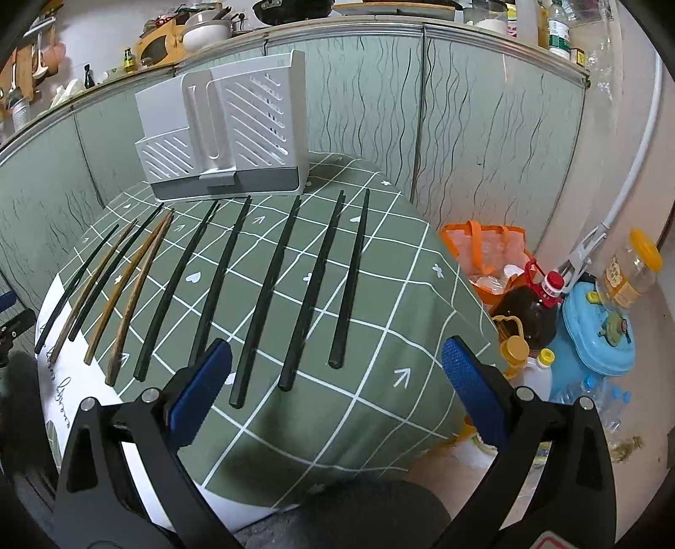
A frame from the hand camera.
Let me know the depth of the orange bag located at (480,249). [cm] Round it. 53 cm
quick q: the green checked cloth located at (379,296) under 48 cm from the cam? yep
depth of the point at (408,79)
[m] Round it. 0.49 m
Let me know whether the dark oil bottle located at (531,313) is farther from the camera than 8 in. yep
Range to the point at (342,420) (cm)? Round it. 13 cm
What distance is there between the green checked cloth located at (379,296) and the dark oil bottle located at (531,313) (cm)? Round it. 41 cm
